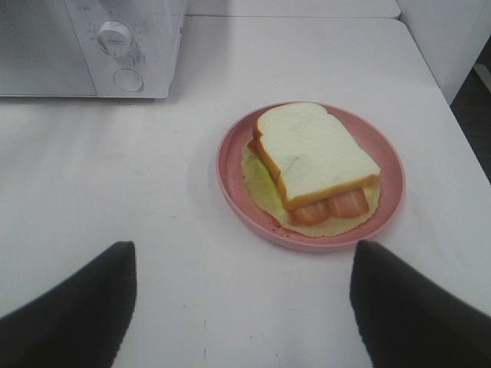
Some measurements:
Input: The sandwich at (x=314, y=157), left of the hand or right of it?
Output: Right, that's it.
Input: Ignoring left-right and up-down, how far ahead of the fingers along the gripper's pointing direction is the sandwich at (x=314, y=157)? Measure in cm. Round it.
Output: The sandwich at (x=314, y=157): 29 centimetres.
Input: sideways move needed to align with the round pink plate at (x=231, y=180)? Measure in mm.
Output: Roughly 10 millimetres left.
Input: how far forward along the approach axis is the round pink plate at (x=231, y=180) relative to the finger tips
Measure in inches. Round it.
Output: 12 inches ahead.
